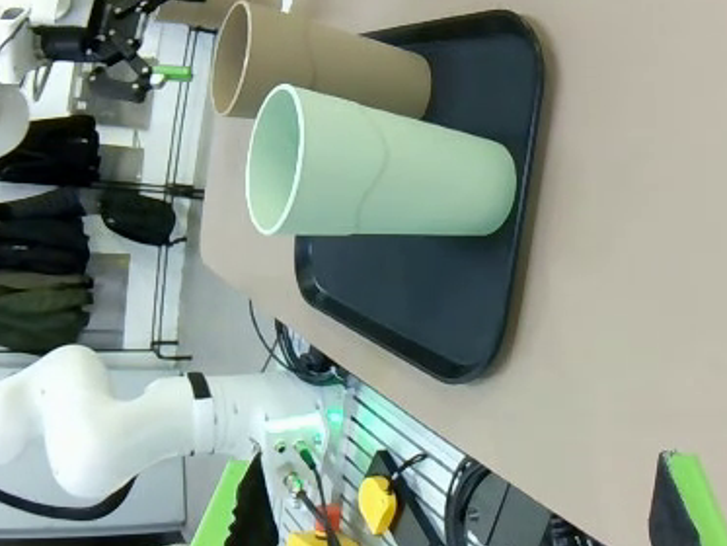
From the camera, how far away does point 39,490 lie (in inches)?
170.76

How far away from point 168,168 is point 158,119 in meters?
0.30

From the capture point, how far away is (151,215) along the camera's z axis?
396.7 cm

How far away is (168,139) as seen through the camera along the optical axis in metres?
4.16

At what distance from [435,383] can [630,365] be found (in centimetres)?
18.9

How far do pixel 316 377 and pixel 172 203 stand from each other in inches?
135.89

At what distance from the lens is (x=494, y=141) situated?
463mm

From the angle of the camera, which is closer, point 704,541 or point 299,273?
point 704,541

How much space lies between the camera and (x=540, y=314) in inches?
17.04

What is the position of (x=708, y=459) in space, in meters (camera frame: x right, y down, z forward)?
(0.172, 0.095, 0.318)

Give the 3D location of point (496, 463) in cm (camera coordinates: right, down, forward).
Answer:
(8.9, 13.0, 46.4)

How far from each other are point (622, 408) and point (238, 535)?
30.1cm

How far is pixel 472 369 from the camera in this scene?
0.47 metres

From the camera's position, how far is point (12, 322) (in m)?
3.78

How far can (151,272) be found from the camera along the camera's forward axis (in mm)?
4313

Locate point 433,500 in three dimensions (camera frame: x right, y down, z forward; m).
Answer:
(0.076, 0.258, 0.772)

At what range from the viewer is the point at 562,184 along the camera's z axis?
1.381ft

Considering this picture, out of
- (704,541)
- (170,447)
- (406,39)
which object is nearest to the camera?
(704,541)

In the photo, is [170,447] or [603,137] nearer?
[603,137]

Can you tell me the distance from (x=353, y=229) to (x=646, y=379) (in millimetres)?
188

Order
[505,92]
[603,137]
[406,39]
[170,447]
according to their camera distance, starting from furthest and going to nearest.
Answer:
[170,447]
[406,39]
[505,92]
[603,137]

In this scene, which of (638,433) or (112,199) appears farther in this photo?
(112,199)

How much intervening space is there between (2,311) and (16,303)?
0.10 metres
